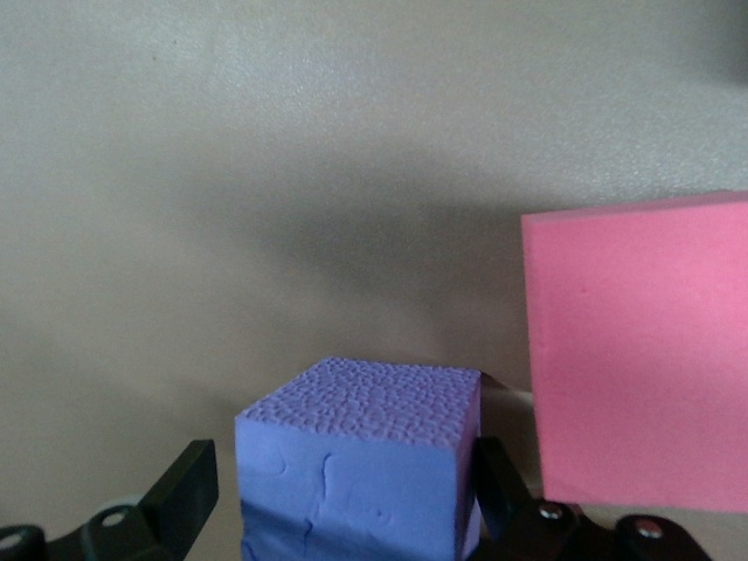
> Scanning the image from right to left, is the red block at (637,351) passed before the purple block at (362,462)?
yes
> Suppose a hand passes sideways just in front of the lens, blocking the purple block at (362,462) earlier than the red block at (637,351). From which side, right or left, did it enter?
left
